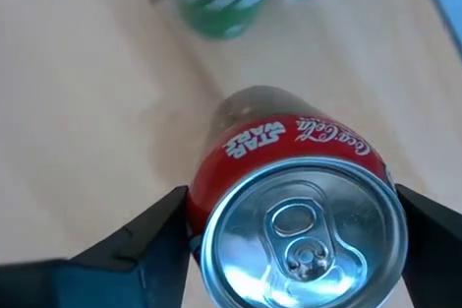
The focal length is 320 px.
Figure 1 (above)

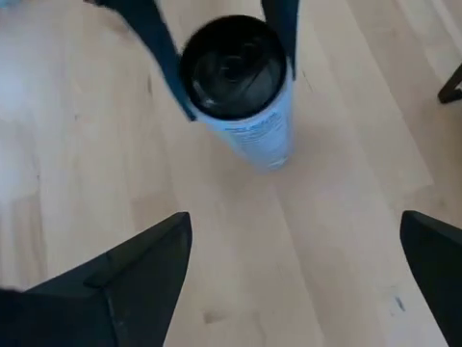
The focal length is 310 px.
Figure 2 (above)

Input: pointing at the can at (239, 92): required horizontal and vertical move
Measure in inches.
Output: 1.0 to the left, then 1.5 up
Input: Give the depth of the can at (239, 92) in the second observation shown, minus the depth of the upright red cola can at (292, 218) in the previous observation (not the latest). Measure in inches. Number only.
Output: 2.8
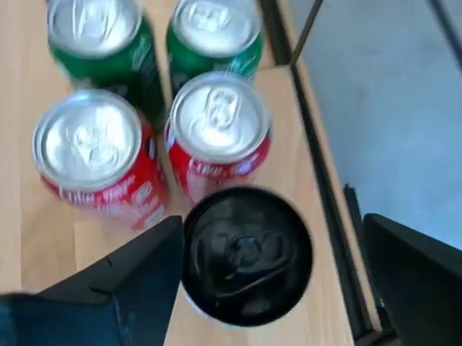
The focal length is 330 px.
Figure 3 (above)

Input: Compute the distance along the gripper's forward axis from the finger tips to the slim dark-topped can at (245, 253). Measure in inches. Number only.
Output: 0.4
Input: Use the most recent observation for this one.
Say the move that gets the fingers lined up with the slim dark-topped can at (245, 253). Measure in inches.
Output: 0.3 to the left, then 0.6 down
